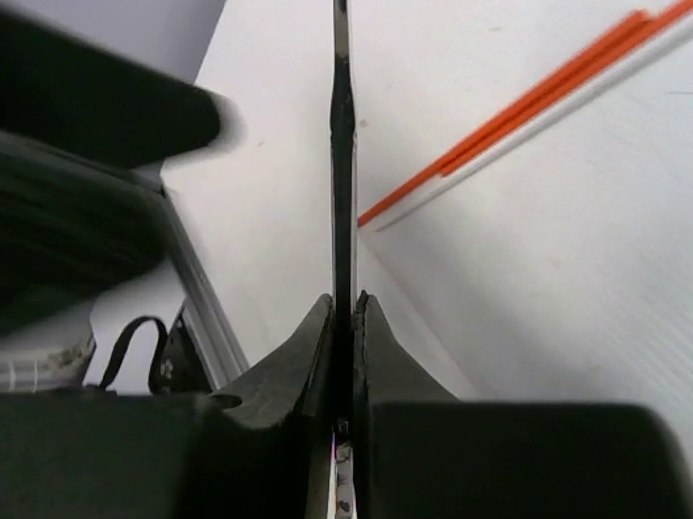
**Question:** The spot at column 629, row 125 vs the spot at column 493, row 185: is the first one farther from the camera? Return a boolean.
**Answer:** False

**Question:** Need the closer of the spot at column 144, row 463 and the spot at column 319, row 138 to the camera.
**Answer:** the spot at column 144, row 463

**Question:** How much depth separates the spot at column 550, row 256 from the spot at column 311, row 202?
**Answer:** About 13.6 cm.

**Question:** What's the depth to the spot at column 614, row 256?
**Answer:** Roughly 20.6 cm.

